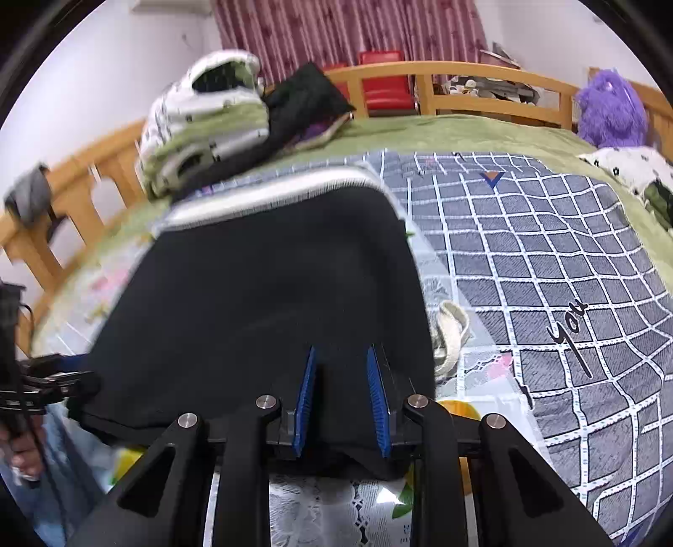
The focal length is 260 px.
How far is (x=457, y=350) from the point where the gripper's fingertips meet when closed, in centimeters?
7.7

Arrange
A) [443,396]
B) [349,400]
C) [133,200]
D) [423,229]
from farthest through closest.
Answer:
1. [133,200]
2. [423,229]
3. [443,396]
4. [349,400]

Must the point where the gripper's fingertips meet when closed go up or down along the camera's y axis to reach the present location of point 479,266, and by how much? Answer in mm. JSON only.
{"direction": "up", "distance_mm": 56}

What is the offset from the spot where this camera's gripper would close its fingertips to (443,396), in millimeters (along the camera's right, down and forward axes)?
(61, 31, 11)

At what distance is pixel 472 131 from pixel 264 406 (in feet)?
2.916

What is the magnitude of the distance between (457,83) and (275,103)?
4.646 feet

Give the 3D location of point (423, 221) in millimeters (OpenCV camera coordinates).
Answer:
(97, -77, 287)

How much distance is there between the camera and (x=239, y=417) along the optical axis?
0.068m

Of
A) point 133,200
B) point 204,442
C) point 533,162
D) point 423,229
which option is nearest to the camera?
point 204,442

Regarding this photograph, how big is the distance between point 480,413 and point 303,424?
0.371ft

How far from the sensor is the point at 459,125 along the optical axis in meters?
0.676

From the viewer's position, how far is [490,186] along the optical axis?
0.309 meters

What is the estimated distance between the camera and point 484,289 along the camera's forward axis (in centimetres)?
19.6

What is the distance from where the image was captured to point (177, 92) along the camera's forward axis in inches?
20.61

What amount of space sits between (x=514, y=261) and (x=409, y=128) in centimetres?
70.7

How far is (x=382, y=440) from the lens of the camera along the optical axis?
0.070 metres

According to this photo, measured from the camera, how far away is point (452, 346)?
0.154 metres

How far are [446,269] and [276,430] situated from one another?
0.665ft

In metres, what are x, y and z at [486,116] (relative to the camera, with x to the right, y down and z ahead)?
(0.598, -0.701, 0.769)

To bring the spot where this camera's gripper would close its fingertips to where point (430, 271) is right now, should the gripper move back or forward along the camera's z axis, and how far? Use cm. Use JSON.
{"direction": "forward", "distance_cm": 9.5}

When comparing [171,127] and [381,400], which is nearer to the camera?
[381,400]

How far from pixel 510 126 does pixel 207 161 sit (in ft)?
3.490

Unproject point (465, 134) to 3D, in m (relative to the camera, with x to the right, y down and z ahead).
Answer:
(0.370, -0.454, 0.612)

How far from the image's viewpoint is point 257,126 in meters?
0.615

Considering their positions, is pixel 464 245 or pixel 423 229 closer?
pixel 464 245

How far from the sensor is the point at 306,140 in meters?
0.683

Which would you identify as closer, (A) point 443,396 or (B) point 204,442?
(B) point 204,442
